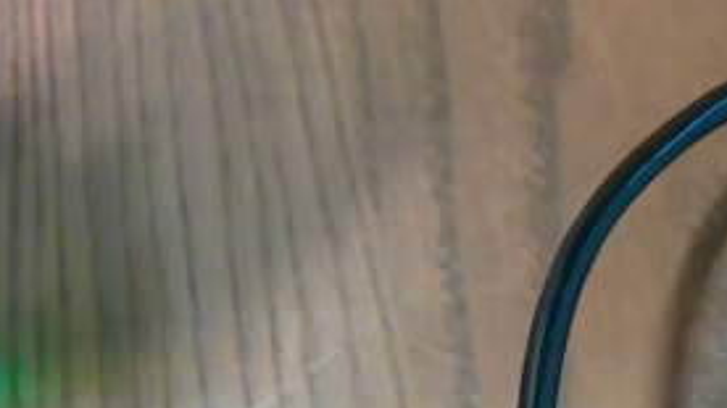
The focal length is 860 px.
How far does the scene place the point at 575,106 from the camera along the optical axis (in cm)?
14.3

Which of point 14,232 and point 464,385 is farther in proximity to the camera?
point 14,232

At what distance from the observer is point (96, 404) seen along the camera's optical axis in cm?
15.1

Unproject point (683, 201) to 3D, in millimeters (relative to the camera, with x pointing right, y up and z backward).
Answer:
(51, 0, -130)

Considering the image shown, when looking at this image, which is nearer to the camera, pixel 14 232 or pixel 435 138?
pixel 435 138

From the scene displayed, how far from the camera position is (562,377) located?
12.5 centimetres

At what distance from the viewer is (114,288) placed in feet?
0.521

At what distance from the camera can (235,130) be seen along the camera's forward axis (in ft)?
0.537

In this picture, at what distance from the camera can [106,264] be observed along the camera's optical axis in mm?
161

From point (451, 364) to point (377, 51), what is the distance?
61 mm

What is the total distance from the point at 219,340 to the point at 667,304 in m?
0.073

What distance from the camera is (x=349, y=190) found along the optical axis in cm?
15.1

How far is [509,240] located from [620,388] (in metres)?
0.030

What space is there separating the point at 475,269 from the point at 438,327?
1.1 centimetres

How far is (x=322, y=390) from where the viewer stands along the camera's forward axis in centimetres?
13.8

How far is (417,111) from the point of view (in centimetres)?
15.3

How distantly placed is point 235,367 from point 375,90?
0.054 metres

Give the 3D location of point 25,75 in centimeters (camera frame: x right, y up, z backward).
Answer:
(-6.6, 2.6, -18.6)

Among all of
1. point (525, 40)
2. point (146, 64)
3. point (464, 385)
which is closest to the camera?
point (464, 385)

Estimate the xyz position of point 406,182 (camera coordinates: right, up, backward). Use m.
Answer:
(0.008, 0.004, -0.148)

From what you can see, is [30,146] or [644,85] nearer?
[644,85]

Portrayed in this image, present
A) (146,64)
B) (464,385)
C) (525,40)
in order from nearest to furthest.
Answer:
(464,385) → (525,40) → (146,64)
